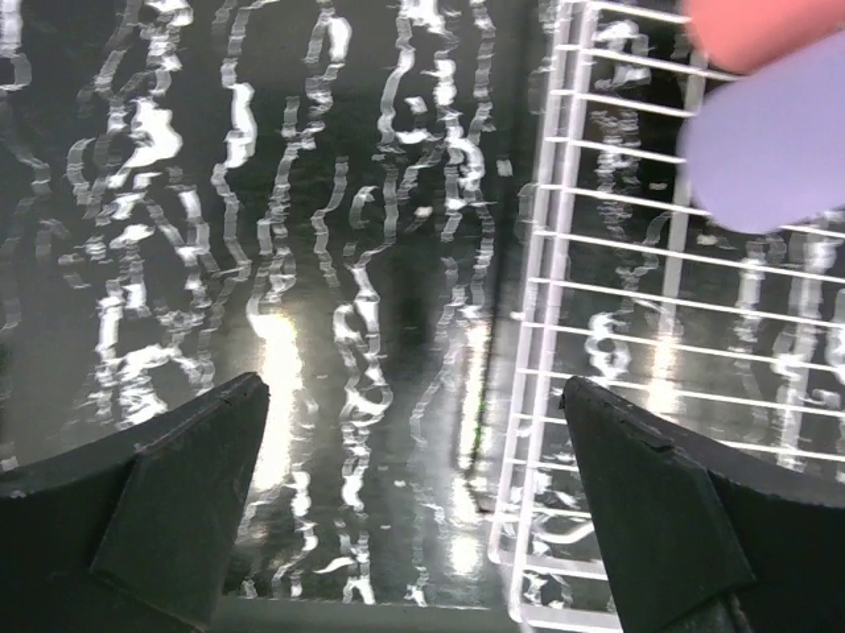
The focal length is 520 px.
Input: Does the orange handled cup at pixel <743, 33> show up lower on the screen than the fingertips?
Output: No
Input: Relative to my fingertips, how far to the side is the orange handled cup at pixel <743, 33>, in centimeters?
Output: Right by 16.7 cm
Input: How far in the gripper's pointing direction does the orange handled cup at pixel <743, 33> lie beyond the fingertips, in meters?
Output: About 0.206 m
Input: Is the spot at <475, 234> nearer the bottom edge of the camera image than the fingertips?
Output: No
